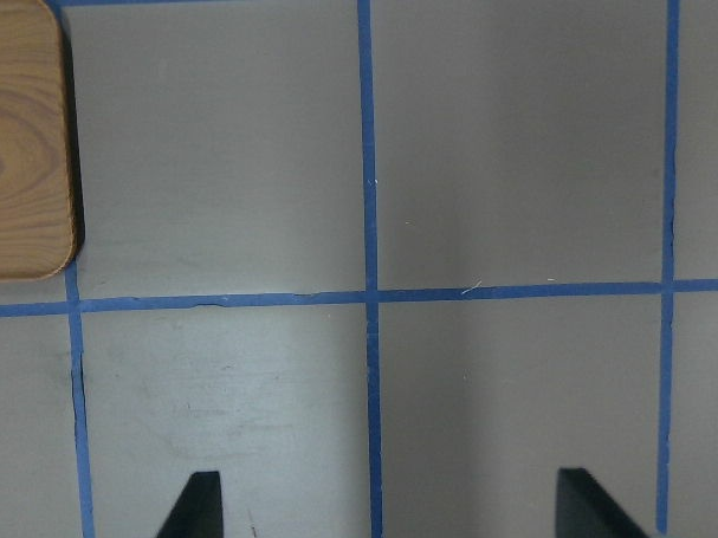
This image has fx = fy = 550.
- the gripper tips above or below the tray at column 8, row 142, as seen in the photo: Below
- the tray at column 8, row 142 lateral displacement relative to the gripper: Left 0.275 m
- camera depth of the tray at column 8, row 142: 0.428 m
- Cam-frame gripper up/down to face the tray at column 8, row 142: Up
